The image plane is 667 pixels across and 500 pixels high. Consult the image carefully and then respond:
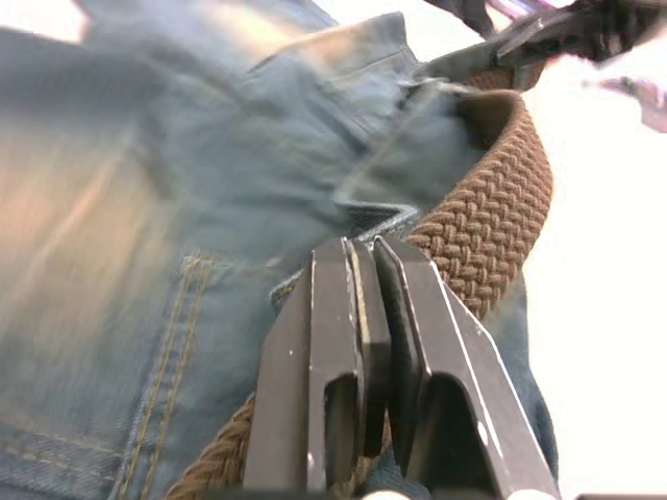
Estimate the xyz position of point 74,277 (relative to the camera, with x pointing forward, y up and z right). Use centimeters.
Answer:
(13.6, -0.9, -8.4)

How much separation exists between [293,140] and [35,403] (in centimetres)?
12.4

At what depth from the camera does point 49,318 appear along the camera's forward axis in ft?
0.403

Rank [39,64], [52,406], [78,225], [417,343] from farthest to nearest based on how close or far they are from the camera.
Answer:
1. [39,64]
2. [78,225]
3. [52,406]
4. [417,343]

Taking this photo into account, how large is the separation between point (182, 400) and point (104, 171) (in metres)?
0.105

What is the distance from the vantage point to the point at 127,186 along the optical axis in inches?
6.71

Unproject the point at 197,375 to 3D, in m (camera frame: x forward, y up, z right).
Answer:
(0.127, -0.039, -0.041)

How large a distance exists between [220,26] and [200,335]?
0.217 metres

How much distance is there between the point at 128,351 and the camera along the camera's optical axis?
0.124 meters

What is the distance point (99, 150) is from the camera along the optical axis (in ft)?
0.581

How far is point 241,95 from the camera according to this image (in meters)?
0.228

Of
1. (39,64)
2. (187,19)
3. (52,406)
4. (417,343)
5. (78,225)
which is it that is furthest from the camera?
(187,19)

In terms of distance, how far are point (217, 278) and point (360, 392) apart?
10.6 cm

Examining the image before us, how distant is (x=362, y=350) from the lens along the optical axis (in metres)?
0.061

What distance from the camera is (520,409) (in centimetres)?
5.5

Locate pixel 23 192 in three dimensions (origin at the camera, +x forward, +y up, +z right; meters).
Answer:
(0.155, 0.021, -0.116)

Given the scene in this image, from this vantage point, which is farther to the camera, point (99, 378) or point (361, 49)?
point (361, 49)

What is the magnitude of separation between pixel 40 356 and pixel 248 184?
0.323 ft

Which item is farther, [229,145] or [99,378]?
[229,145]

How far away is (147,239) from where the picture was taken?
0.157 metres

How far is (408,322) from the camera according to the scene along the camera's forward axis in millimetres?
63

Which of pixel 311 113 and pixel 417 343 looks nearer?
pixel 417 343

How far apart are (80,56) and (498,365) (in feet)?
0.789
